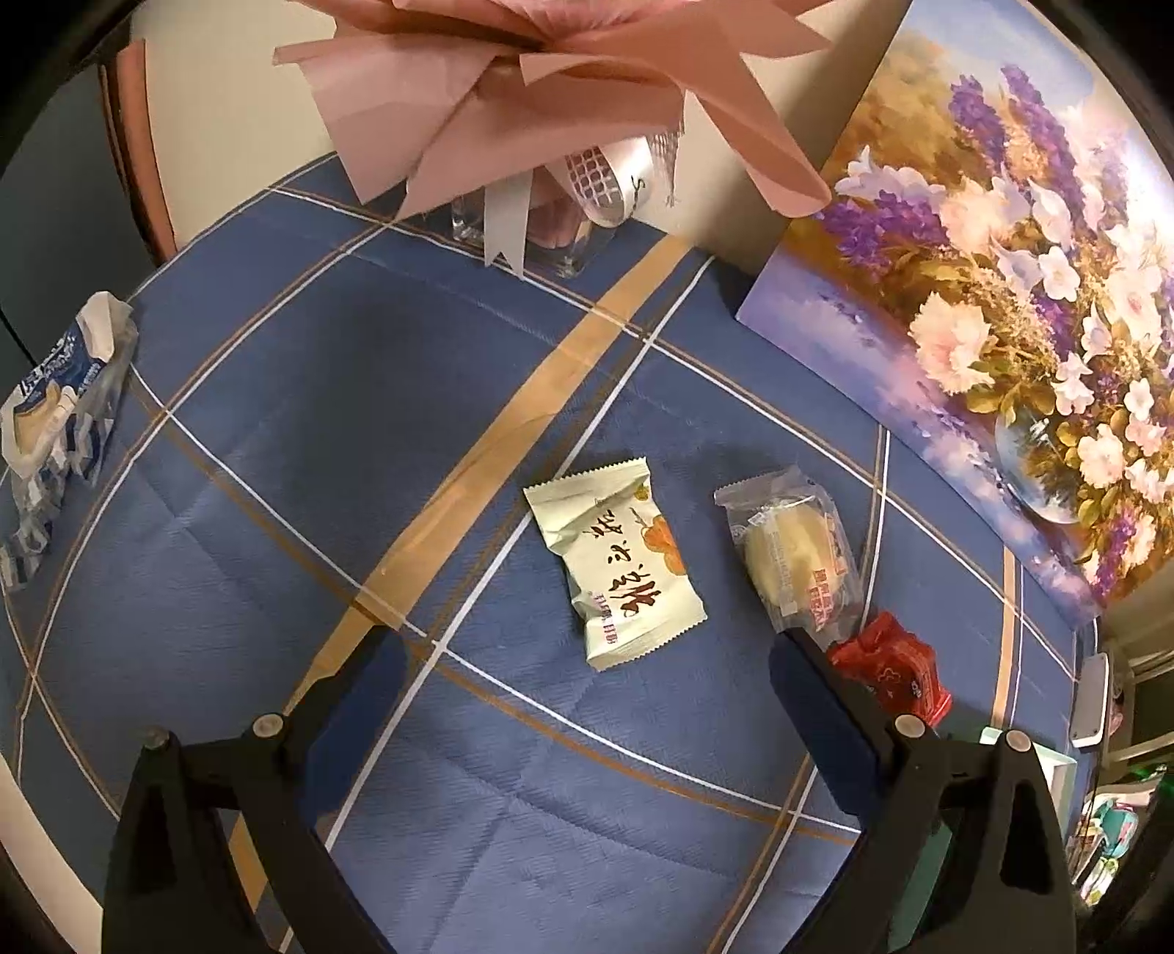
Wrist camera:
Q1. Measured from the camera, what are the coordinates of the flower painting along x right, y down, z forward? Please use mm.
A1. (238, -167, 207)

